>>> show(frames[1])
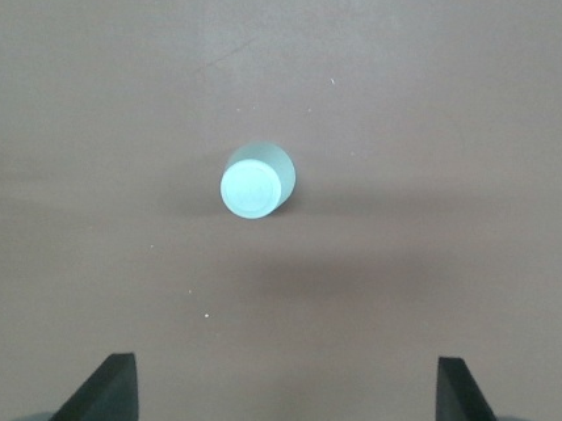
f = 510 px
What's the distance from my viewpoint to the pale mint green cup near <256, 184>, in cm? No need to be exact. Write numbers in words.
Forty-seven centimetres
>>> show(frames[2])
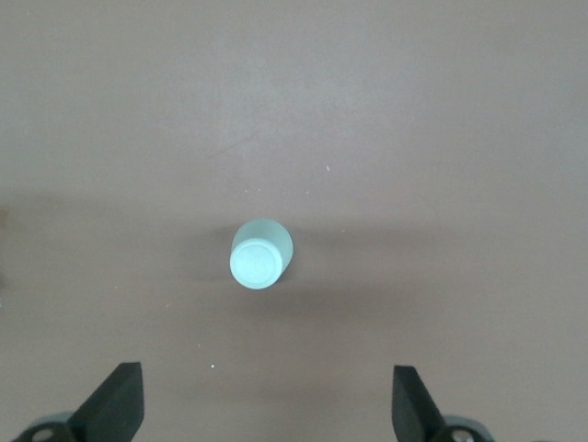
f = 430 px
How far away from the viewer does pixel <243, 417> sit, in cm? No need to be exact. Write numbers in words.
Fifty-seven centimetres
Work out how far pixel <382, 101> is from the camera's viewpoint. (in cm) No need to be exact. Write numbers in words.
Fifty centimetres
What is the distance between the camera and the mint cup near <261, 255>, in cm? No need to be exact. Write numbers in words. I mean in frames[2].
Forty-five centimetres
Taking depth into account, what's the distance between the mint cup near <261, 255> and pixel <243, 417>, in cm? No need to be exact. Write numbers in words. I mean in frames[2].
Twenty-six centimetres
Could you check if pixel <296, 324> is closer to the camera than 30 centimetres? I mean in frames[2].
Nope
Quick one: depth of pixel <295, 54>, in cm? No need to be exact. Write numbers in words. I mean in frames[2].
Fifty centimetres
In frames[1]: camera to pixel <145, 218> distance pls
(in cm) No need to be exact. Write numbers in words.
Fifty-eight centimetres
